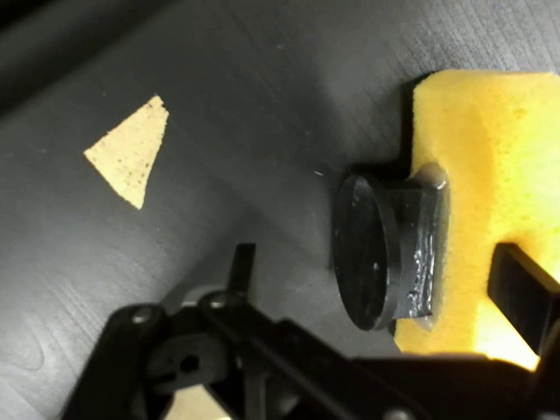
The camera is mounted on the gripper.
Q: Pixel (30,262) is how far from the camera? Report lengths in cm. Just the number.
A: 23.7
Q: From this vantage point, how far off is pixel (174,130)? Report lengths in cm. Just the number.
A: 21.6
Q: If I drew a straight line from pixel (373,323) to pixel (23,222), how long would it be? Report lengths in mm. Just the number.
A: 188
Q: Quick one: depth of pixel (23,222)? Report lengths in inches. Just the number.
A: 9.1
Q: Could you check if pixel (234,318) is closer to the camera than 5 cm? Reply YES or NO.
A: NO
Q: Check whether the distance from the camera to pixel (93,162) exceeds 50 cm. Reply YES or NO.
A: NO
